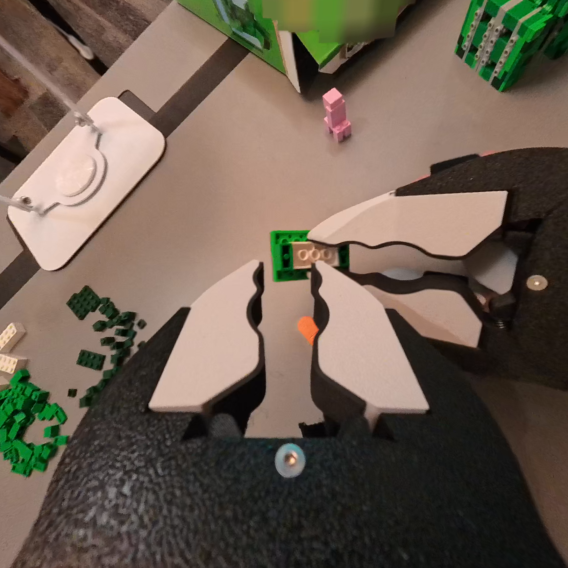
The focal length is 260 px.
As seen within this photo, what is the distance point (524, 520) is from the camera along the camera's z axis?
0.045 metres

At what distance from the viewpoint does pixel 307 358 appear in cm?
22.1

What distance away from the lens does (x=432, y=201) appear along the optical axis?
4.24 inches

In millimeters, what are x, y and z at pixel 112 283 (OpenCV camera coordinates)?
(-195, -1, 296)

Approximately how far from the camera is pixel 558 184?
0.086 metres

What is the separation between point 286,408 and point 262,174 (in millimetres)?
232

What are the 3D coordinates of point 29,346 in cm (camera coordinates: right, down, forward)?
(-30.0, 7.3, 30.8)

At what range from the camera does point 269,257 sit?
0.252m

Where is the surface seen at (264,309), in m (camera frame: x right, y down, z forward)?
(-0.018, 0.024, 0.241)

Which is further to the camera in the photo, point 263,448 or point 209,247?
point 209,247

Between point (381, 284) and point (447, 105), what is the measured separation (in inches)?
8.73

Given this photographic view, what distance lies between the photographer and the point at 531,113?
215mm

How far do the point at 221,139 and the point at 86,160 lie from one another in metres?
0.189

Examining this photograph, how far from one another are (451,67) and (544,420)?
31.0 cm

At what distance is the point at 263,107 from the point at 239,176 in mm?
90

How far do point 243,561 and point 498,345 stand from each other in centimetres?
12.3

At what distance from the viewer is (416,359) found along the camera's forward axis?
7.5cm

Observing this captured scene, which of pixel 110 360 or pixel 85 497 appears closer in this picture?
pixel 85 497

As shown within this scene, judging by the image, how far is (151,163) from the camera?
12.46 inches

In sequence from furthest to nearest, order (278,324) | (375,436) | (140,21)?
(140,21) → (278,324) → (375,436)

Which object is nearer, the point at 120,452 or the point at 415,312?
the point at 120,452

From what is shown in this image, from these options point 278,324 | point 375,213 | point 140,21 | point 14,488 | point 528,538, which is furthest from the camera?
point 140,21

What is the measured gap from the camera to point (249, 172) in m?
0.280
